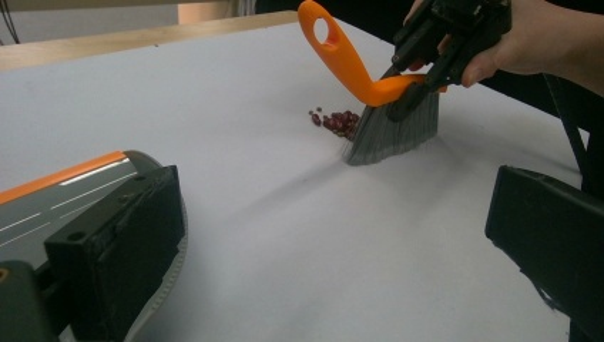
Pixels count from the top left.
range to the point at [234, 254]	20.3 centimetres
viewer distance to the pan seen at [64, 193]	20.4 centimetres
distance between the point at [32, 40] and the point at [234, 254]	146.2 centimetres
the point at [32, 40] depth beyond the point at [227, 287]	96.7 centimetres
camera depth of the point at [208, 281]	18.6 centimetres
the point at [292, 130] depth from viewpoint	32.0 centimetres
